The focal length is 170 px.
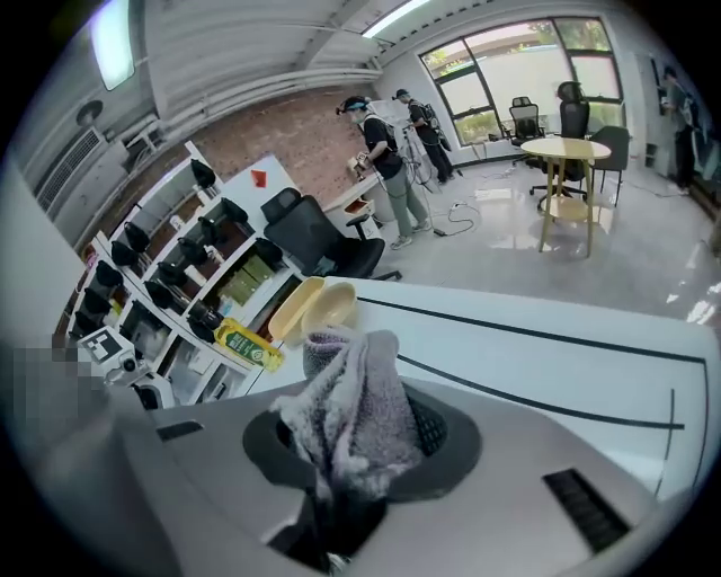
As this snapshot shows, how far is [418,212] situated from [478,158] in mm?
2681

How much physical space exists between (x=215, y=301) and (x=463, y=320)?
194.4 cm

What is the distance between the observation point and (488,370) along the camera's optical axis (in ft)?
0.49

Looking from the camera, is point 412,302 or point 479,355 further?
point 412,302

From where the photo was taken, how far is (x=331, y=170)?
7.499 feet

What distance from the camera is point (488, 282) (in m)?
1.11

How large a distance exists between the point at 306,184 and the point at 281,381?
2508 mm

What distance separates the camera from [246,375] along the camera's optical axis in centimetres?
136.6

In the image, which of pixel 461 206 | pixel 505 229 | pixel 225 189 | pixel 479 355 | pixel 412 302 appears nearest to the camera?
pixel 479 355

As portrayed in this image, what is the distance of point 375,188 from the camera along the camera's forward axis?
231.4 cm

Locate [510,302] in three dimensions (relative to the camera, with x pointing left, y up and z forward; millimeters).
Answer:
(-187, -17, 179)

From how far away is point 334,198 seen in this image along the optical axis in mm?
2386

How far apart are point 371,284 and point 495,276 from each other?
1.23m

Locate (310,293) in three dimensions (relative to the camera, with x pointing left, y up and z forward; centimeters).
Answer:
(14.7, -1.1, 45.2)

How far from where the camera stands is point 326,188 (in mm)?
2278

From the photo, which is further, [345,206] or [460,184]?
[460,184]

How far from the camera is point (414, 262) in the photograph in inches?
65.97
